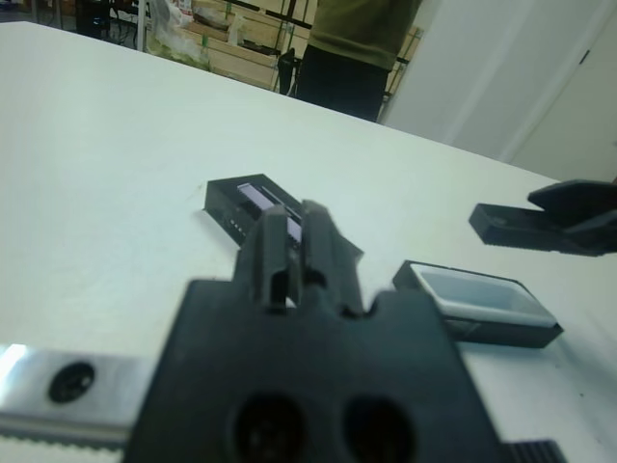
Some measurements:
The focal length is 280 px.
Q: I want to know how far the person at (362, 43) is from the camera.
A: About 941 millimeters.
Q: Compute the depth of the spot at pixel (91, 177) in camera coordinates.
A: About 222 millimeters.
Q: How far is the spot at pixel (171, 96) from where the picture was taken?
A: About 409 millimeters.
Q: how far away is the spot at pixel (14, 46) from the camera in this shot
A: About 411 millimeters.
